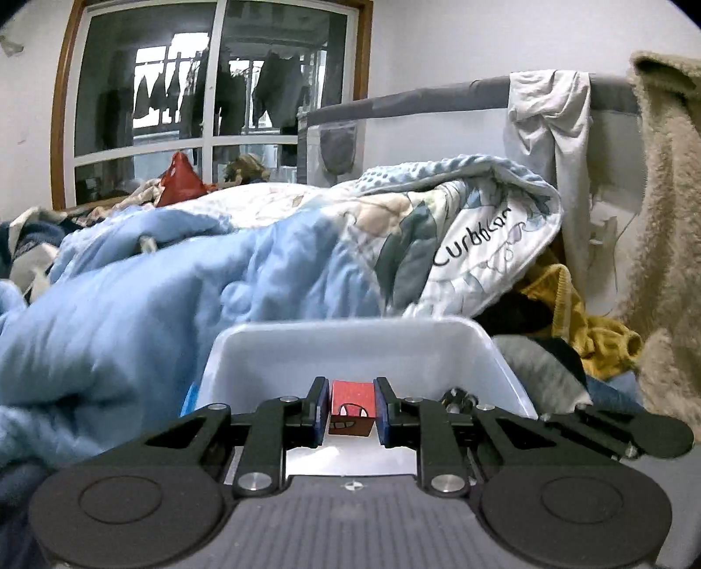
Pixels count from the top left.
Relative to the camera, the red block located at <352, 413> sits at a depth of one hundred thirty-four millimetres.
Relative to the camera, the white container located at <351, 355> sits at a depth of three hundred forty-three millimetres.
Relative to the camera, pixel <228, 402> sits at a depth of two hundred seventy-seven millimetres.
Relative to the camera, pixel <315, 46> sits at a depth of one thousand nine hundred eighty-seven millimetres.
Relative to the camera, pixel <369, 300> sits at a depth of three hundred ninety-nine millimetres.
Relative to the camera, pixel <462, 115> sits at a depth of six hundred seven millimetres.
Of pixel <467, 96> and pixel <297, 288>, the camera is farther from pixel <467, 96>.
